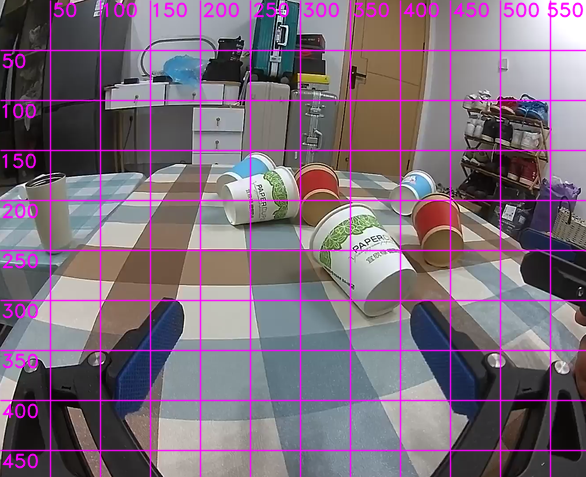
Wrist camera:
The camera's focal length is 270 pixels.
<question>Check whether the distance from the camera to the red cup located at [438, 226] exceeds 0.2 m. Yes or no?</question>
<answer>Yes</answer>
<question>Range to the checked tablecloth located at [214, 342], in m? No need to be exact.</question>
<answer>Close to 0.21 m.</answer>
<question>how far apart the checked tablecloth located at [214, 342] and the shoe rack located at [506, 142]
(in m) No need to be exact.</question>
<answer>It comes to 2.46 m.</answer>
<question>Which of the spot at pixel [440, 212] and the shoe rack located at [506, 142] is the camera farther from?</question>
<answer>Probably the shoe rack located at [506, 142].</answer>
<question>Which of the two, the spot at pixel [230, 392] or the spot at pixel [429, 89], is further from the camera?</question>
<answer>The farther one is the spot at pixel [429, 89].</answer>
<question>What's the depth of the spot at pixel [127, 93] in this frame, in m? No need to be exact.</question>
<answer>Looks like 1.52 m.</answer>
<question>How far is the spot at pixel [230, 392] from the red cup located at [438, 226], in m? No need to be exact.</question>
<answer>Around 0.32 m.</answer>
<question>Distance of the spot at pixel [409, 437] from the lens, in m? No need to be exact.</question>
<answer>Around 0.14 m.</answer>
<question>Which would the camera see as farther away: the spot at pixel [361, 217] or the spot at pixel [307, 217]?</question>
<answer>That would be the spot at pixel [307, 217].</answer>
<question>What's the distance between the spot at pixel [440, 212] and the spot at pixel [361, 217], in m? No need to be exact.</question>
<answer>Looks like 0.16 m.</answer>
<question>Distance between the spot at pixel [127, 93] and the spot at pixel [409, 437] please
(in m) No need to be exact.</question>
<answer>approx 2.23 m</answer>
